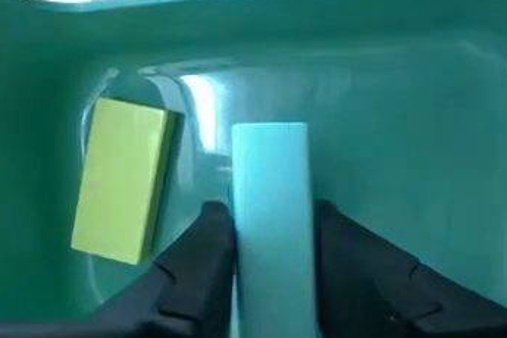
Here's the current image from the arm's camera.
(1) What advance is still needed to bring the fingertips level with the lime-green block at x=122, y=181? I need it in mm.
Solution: 66 millimeters
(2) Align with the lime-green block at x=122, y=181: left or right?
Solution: Left
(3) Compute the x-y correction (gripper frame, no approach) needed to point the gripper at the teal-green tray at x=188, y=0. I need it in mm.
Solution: 20 millimeters left, 47 millimeters up
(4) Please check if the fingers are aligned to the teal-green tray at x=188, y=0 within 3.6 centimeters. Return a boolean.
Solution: False
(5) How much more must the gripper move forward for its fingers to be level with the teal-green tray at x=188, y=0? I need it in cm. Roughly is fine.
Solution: 5 centimeters
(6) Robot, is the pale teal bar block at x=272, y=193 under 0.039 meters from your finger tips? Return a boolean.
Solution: True
